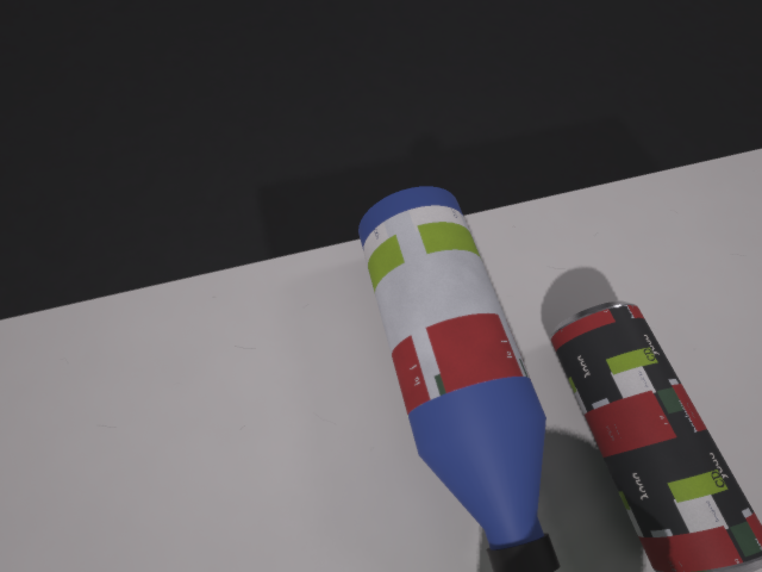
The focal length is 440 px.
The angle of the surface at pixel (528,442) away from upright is 52 deg.
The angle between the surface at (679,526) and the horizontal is 46 deg.
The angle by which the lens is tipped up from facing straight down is 28 deg.
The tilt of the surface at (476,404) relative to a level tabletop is 12 deg.
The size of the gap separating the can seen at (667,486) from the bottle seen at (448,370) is 32 mm.
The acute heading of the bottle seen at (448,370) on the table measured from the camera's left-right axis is 76 deg.
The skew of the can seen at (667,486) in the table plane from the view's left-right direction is 76 deg.
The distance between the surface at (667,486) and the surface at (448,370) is 117 mm.
